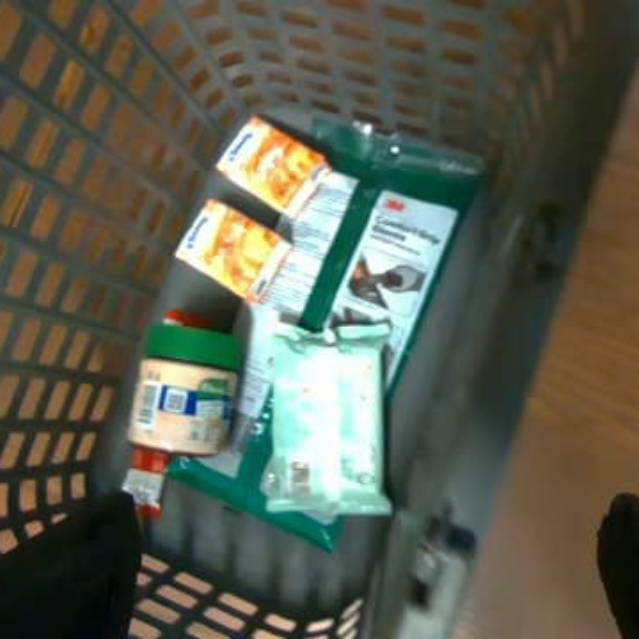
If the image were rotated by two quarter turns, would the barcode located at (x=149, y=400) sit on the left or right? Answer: right
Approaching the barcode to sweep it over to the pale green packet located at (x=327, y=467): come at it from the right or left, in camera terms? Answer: left
